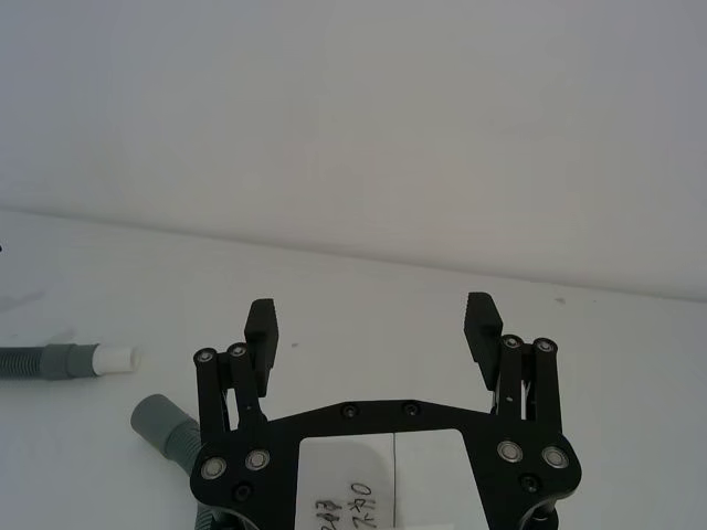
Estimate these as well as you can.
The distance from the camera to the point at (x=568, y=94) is 13.8 inches.
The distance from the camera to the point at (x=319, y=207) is 18.1 inches.
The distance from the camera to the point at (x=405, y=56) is 14.2 inches.
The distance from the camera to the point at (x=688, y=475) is 11.4 inches.
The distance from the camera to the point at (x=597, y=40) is 13.0 inches.
